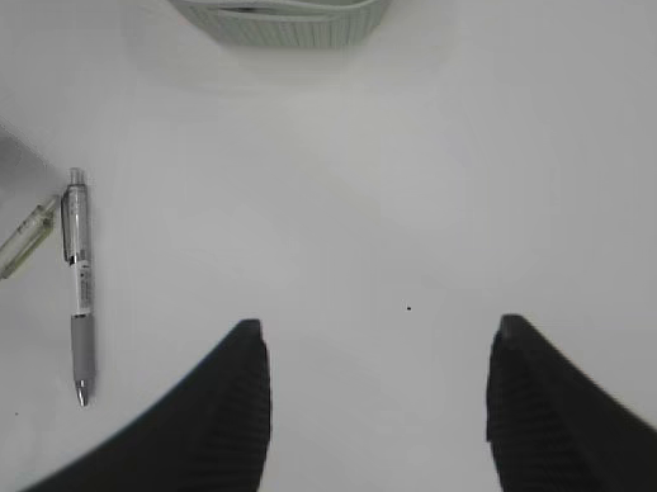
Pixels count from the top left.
lens-to-pen seen at x=74, y=199 distance: 40 cm
the pen seen at x=74, y=199 side relative to gripper (left/right): left
